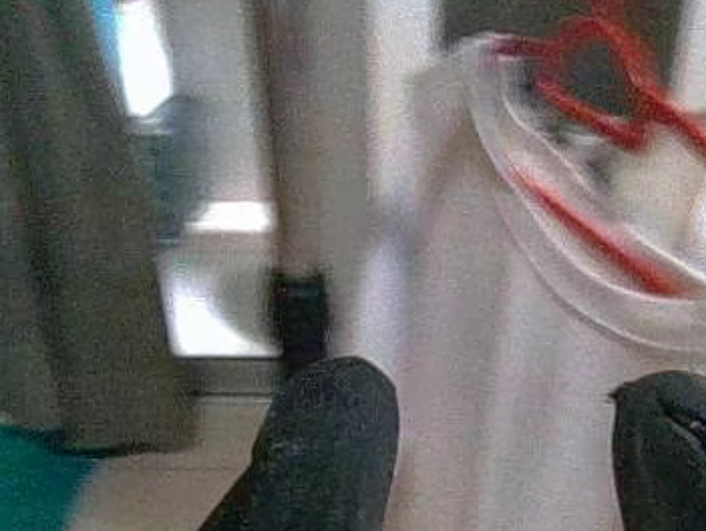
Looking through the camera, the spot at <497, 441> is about 16 inches away.
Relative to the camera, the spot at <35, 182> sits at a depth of 43 inches.
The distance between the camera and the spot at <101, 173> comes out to 43 inches.
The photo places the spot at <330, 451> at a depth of 3 inches.
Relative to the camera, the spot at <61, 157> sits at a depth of 43 inches.
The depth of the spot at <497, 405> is 16 inches.
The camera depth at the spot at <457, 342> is 17 inches.
